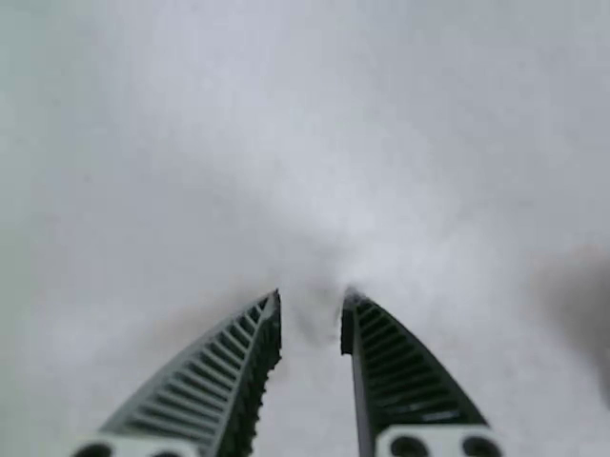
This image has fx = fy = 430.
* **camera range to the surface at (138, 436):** 9 centimetres
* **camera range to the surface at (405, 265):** 13 centimetres
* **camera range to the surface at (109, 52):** 13 centimetres
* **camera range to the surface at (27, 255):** 13 centimetres
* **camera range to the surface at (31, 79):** 13 centimetres
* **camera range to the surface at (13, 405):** 14 centimetres
